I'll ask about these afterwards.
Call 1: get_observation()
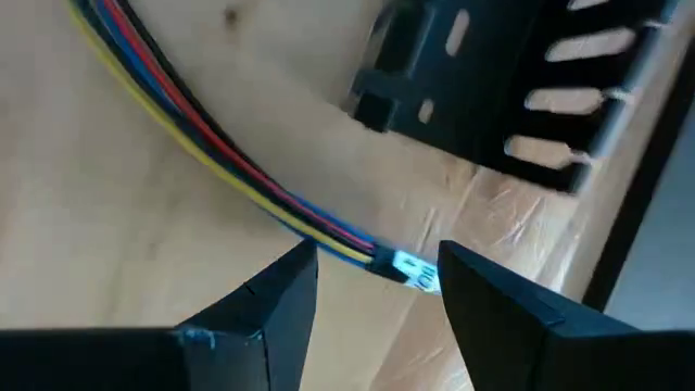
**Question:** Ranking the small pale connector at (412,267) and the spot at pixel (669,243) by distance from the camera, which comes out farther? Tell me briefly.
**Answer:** The spot at pixel (669,243) is farther.

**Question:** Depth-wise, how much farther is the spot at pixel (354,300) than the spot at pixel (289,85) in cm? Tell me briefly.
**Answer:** That's about 2.3 centimetres.

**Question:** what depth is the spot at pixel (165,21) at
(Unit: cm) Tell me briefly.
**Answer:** I'd say 9.7 centimetres.

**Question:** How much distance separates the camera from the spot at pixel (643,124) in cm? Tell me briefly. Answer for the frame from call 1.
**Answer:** Around 12.9 centimetres.

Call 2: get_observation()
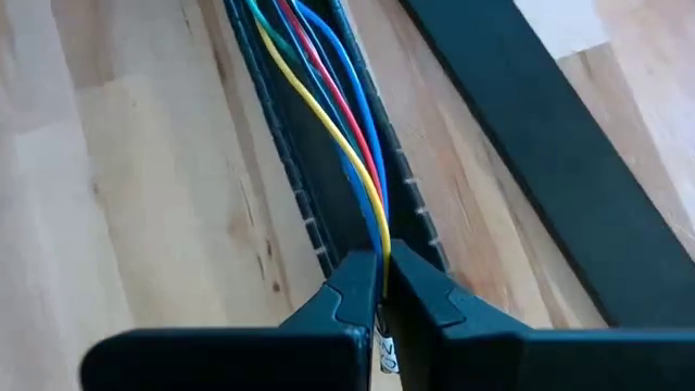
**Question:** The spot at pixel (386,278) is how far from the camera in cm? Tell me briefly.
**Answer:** It's about 9.0 centimetres away.

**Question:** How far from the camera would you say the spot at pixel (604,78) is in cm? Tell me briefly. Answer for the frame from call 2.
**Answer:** Maybe 19.7 centimetres.

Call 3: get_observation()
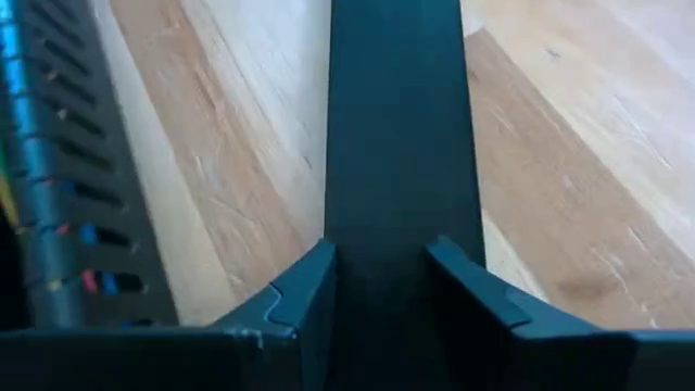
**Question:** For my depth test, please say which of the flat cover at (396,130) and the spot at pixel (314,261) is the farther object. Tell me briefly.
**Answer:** The flat cover at (396,130) is the farther one.

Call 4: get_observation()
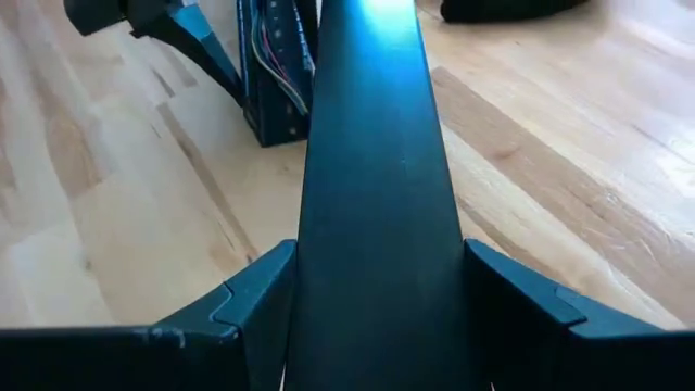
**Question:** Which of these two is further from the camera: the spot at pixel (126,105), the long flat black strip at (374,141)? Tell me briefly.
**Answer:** The spot at pixel (126,105) is the more distant one.

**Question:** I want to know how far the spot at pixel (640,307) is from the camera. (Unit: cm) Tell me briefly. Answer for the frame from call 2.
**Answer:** 18.4 centimetres or so.

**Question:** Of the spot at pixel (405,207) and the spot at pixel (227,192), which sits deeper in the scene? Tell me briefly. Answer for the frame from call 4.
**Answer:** The spot at pixel (227,192) is the more distant one.

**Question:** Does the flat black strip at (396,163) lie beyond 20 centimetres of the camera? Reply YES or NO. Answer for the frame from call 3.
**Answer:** NO

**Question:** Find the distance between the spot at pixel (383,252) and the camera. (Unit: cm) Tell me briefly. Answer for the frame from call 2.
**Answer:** That's 9.3 centimetres.

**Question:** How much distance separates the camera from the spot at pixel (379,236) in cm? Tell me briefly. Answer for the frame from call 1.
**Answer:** It's roughly 12.5 centimetres from the lens.

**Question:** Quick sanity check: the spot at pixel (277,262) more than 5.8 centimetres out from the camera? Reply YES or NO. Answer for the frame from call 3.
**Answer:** YES

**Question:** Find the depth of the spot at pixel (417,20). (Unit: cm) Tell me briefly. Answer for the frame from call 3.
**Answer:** I'd estimate 12.7 centimetres.

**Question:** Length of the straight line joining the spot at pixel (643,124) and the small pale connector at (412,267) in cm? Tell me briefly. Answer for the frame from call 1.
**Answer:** About 10.2 centimetres, straight-line.

